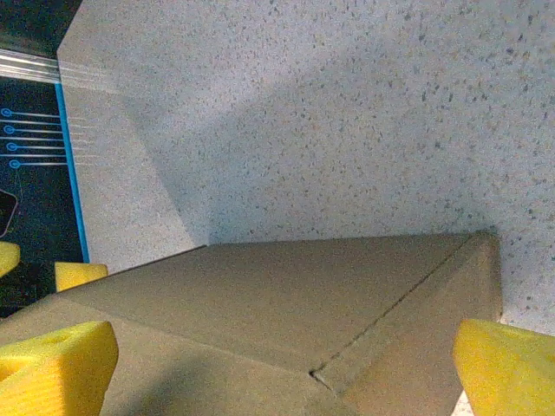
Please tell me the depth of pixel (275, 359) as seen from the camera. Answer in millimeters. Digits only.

94

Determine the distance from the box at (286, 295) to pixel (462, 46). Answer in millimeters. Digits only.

174

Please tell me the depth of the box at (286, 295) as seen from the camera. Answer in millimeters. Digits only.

146

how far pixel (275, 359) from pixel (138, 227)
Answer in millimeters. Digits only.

479

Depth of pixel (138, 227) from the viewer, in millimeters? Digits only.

521

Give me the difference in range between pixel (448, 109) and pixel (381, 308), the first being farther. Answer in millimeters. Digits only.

87

